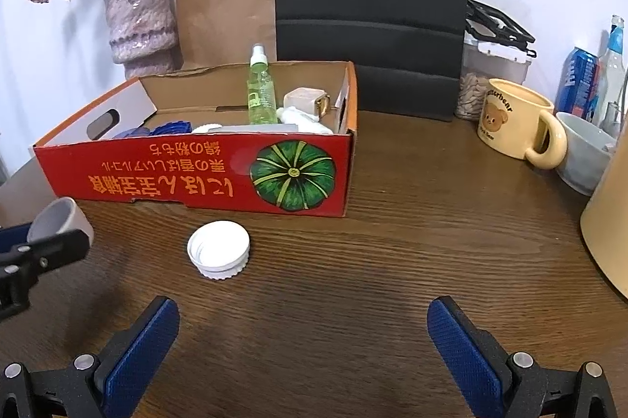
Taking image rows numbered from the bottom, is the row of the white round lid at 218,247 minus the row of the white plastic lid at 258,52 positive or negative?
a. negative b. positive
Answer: a
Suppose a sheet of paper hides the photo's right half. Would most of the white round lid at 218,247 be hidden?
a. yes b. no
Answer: b
